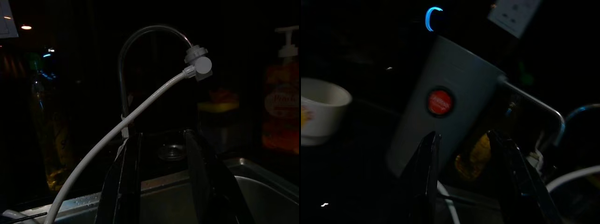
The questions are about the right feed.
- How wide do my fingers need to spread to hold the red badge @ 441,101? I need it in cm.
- 3.4 cm.
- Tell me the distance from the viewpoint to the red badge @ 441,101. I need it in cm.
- 25.7 cm.
